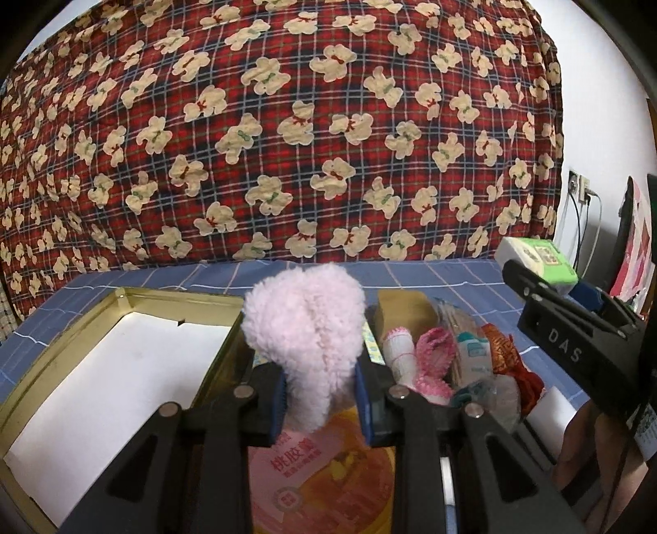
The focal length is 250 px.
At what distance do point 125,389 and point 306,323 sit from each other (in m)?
0.206

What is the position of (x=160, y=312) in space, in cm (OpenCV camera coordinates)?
(-19.8, 3.9, 26.2)

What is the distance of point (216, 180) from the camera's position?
364mm

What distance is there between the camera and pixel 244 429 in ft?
0.209

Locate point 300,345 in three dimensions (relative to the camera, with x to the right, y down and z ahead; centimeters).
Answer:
(-0.8, 2.5, 9.4)

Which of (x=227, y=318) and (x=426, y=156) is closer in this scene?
(x=227, y=318)

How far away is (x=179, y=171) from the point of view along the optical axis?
0.342 m

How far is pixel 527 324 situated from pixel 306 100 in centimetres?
40.0

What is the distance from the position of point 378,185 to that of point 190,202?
33.0 cm

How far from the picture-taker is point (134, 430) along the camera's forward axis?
131 millimetres

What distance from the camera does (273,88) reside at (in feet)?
0.985

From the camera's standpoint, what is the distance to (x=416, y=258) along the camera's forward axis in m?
0.493

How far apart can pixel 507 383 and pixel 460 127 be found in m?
0.465

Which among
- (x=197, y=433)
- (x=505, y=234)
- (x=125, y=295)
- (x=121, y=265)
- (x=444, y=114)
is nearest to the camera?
(x=197, y=433)

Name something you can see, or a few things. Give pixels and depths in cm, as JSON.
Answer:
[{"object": "white floor", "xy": [115, 362], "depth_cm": 19.1}, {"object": "tan block", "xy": [405, 314], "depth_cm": 23.9}, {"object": "pink-orange packet", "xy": [325, 473], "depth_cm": 9.2}, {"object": "bear-print quilt", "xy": [288, 123], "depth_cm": 33.6}]

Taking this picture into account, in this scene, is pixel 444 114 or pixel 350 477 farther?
pixel 444 114

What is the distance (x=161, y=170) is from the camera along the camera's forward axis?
1.094 ft

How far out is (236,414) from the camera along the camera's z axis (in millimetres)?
65
